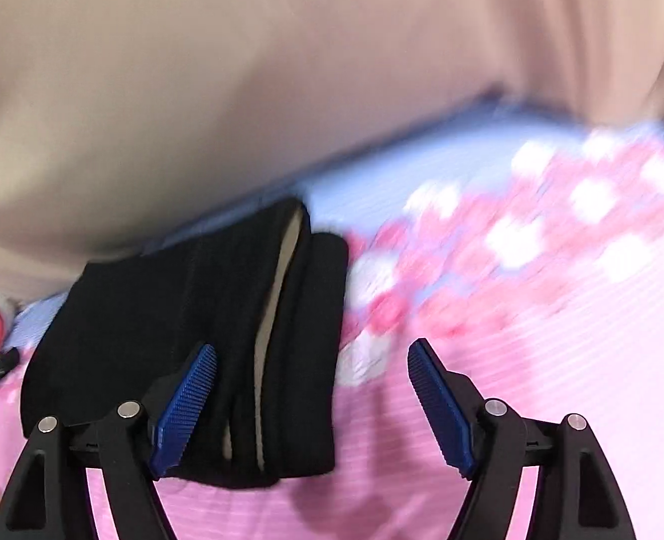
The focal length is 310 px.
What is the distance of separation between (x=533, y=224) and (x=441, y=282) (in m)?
0.08

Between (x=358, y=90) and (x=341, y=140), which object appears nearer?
(x=358, y=90)

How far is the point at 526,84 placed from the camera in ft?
0.57

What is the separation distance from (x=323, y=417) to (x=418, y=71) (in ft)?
0.67

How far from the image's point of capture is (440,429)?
0.08m

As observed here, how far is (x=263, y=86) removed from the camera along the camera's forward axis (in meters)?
0.14

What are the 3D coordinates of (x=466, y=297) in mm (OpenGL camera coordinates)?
(76, -15, -162)

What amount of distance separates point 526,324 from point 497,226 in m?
0.07

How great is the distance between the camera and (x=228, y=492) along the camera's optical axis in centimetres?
13.5

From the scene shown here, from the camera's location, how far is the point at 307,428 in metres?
0.14

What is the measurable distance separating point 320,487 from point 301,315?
92 mm

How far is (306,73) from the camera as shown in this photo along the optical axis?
14.5 cm

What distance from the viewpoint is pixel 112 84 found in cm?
11.3

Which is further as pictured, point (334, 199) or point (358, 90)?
point (334, 199)

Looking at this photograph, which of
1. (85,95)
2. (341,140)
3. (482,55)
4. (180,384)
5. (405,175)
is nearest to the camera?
(180,384)

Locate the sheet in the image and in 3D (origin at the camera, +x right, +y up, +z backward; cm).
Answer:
(562, 330), at (12.2, -3.2, -12.8)

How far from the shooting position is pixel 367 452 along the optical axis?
13.2 cm

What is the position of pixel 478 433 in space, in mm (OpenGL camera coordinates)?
(38, -41, -64)

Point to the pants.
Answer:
[150,310]
